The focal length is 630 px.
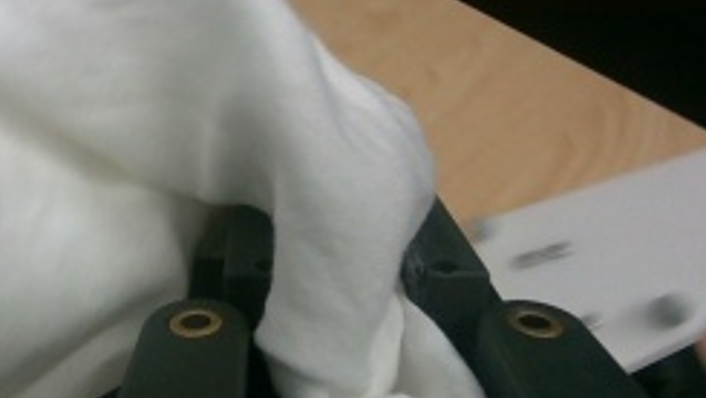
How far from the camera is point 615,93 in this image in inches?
18.64

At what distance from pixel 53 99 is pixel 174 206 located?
0.026m

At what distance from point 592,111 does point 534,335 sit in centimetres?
41.0

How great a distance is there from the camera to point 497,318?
77 millimetres

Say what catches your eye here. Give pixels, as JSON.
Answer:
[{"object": "cloth", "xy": [18, 148]}]

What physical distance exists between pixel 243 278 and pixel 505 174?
0.326 metres

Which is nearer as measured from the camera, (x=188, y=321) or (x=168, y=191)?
(x=188, y=321)

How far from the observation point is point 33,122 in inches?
3.74

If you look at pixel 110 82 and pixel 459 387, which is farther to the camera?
pixel 110 82

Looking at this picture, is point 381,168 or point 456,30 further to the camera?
point 456,30

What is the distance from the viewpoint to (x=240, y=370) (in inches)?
2.59

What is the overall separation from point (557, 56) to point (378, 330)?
0.458 metres

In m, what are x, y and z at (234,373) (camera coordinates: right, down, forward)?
(-0.013, 0.019, 0.065)

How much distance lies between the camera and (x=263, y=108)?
8.4cm

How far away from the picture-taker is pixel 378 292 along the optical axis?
3.03 inches

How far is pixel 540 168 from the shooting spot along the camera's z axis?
39.8cm

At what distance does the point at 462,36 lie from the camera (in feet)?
1.589

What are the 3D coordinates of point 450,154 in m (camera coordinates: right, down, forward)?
(0.057, -0.027, 0.389)
